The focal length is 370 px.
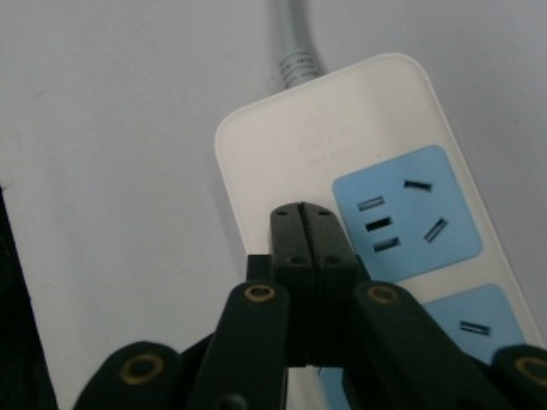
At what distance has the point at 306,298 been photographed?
0.241 feet

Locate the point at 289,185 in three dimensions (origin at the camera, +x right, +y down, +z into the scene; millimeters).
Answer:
(5, -6, 116)

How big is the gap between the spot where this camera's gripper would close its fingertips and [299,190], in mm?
12

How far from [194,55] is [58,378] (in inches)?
5.81

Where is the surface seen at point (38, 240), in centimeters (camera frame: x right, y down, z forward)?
(-10.4, 1.5, 15.9)

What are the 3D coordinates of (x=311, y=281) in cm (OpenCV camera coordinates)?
(0.7, 1.5, 7.3)

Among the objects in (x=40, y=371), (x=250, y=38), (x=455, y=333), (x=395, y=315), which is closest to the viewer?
(x=395, y=315)

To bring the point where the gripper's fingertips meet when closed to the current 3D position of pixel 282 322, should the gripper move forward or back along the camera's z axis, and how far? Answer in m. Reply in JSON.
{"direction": "back", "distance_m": 0.052}

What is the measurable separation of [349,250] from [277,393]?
0.037 meters

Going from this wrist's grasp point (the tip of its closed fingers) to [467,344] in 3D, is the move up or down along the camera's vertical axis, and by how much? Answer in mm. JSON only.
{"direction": "down", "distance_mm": 32}

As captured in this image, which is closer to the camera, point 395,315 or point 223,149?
point 395,315

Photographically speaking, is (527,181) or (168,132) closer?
(527,181)

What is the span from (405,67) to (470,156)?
45 mm

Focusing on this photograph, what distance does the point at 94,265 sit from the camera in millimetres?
154

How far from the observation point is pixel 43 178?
162mm

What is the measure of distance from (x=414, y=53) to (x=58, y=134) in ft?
0.508

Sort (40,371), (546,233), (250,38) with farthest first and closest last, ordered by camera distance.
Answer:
(40,371) → (250,38) → (546,233)

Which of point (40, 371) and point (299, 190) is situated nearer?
point (299, 190)

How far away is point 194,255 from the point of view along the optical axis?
148mm

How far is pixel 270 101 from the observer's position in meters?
0.120

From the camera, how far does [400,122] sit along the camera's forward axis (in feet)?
0.370

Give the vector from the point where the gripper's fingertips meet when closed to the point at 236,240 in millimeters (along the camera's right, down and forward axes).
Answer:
(-19, 7, 34)

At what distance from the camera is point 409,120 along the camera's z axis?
113 millimetres

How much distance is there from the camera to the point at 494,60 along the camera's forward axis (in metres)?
0.139

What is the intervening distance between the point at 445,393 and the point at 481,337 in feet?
0.217

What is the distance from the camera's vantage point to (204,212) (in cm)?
15.0

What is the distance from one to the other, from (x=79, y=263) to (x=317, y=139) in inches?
4.46
